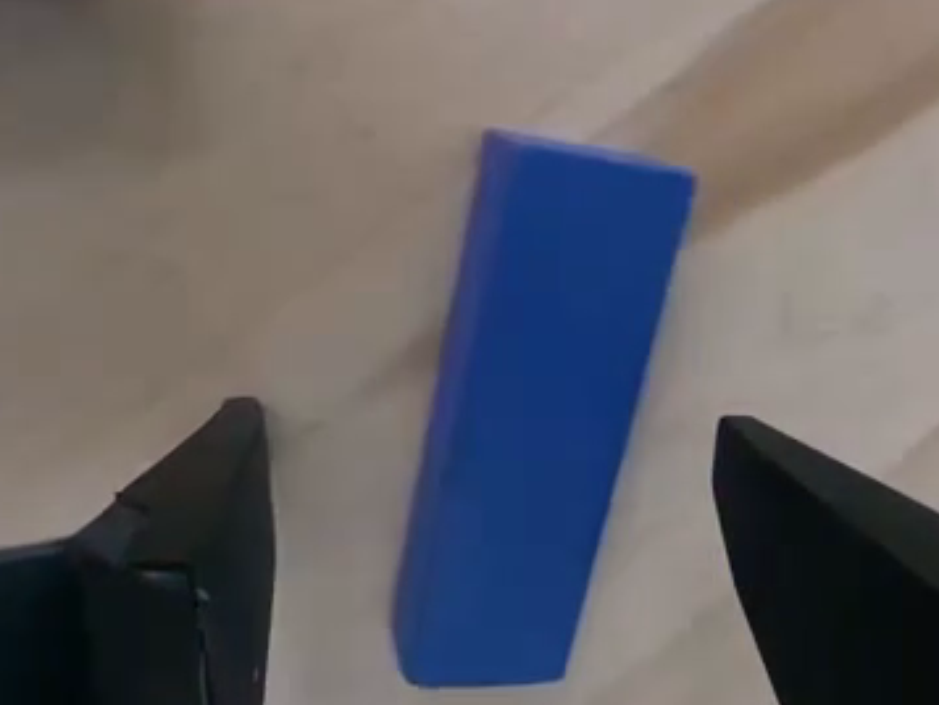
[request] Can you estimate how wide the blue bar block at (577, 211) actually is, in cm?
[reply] 2.7cm
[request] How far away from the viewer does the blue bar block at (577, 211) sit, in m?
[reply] 0.109m
